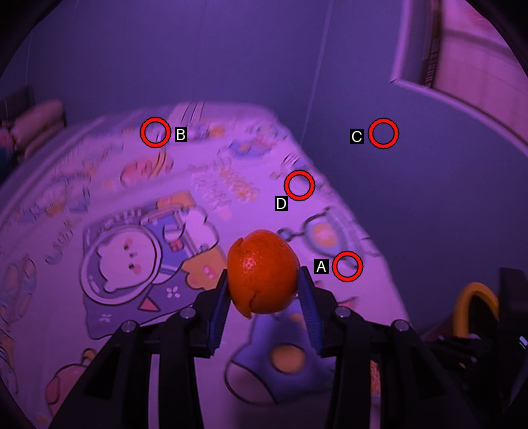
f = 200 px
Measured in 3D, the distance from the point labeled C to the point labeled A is 27in.
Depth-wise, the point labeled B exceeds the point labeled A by 14in.
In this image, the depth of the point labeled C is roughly 27in.
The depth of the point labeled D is 19in.
